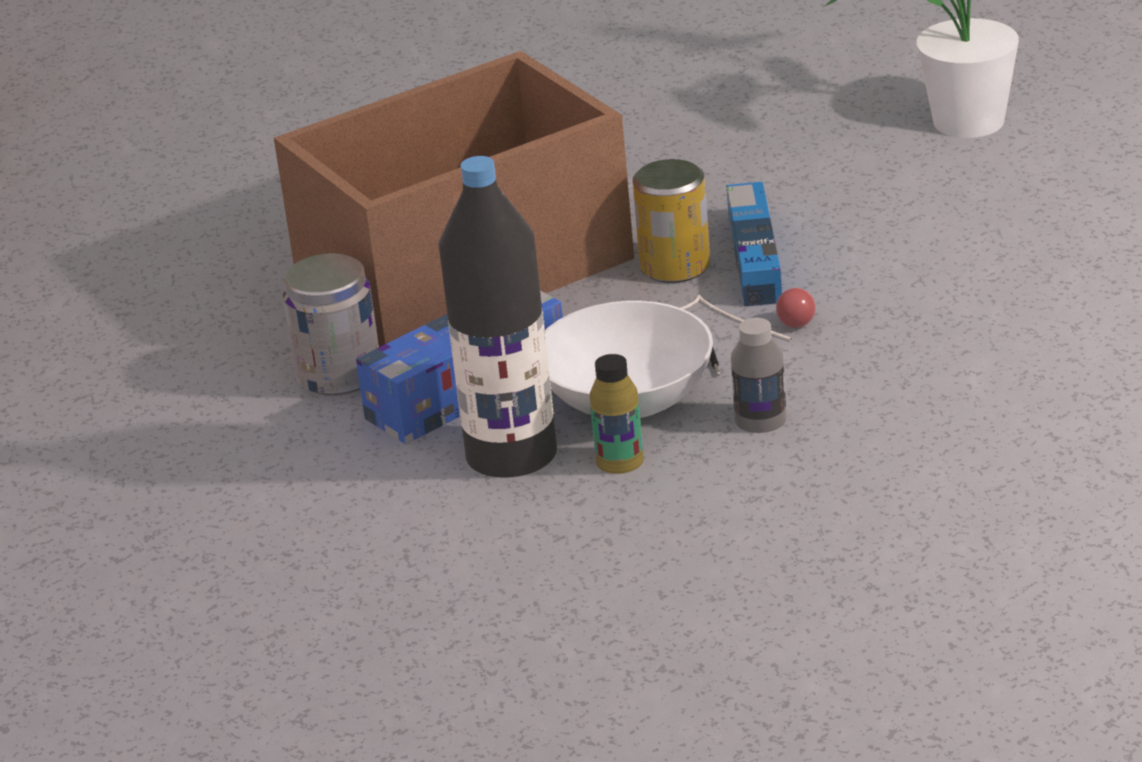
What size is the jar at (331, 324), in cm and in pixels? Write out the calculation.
Actual size ~ 13.9 cm
Endpoints: (320, 254), (342, 393)
Apparent size = sqrt((342 - 320)**2 + (393 - 254)**2) = 141 px
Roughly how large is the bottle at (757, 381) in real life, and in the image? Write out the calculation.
Actual size ~ 11.2 cm
Endpoints: (754, 317), (761, 431)
Apparent size = sqrt((761 - 754)**2 + (431 - 317)**2) = 114 px
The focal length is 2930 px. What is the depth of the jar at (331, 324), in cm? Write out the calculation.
Distance from the camera = focal length * actual size / apparent size = 2930 * 13.9 / 141 = 288.8 cm
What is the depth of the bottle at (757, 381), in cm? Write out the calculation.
Distance from the camera = focal length * actual size / apparent size = 2930 * 11.2 / 114 = 287.9 cm
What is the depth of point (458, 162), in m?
3.145
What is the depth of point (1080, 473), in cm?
268.0
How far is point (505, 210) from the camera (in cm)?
263.9
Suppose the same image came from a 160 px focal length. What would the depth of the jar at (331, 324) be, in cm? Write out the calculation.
Distance from the camera = focal length * actual size / apparent size = 160 * 13.9 / 141 = 15.8 cm
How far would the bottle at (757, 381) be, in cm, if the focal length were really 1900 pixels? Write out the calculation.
Distance from the camera = focal length * actual size / apparent size = 1900 * 11.2 / 114 = 186.7 cm
